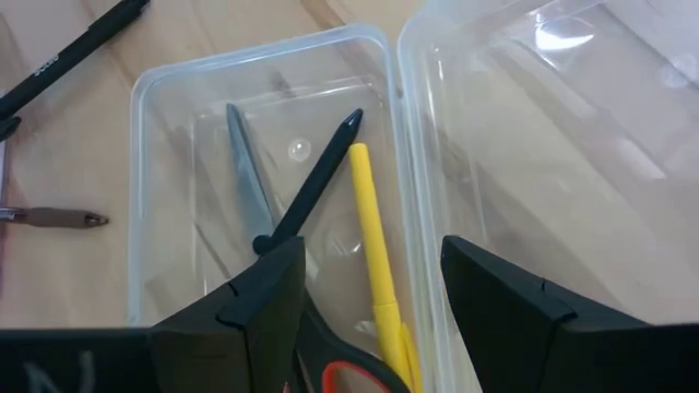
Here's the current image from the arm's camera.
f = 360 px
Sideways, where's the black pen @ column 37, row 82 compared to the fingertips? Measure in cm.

left 20.1 cm

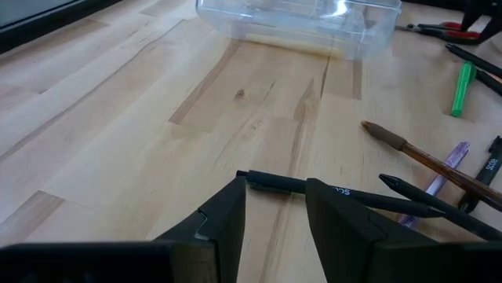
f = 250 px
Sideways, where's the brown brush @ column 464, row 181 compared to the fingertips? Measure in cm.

right 14.9 cm

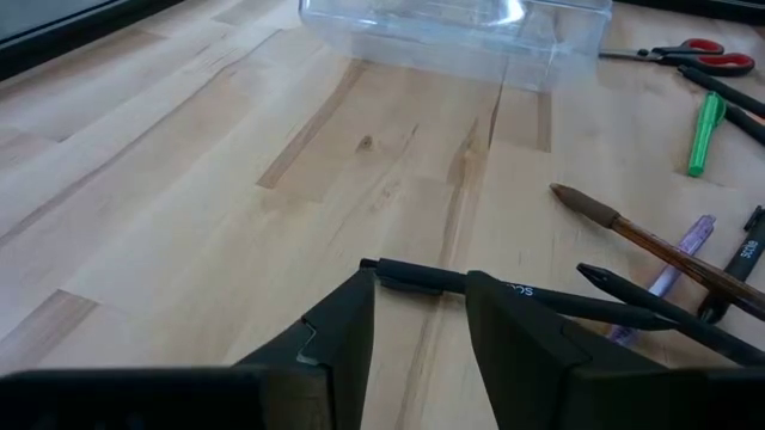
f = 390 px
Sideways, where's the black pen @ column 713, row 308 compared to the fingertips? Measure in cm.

right 15.6 cm

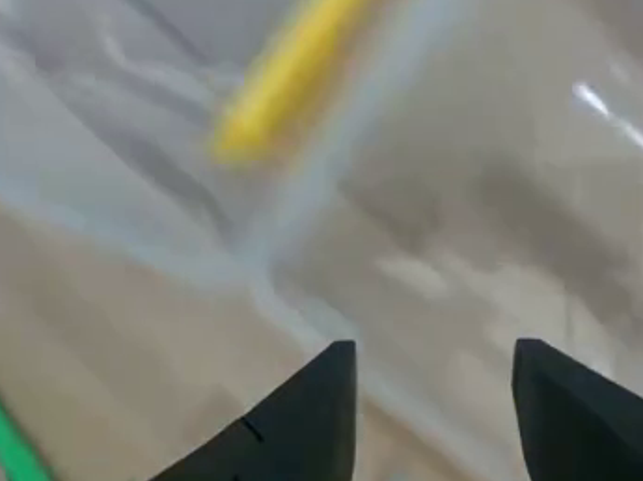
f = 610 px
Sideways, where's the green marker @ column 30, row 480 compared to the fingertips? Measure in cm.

left 15.5 cm

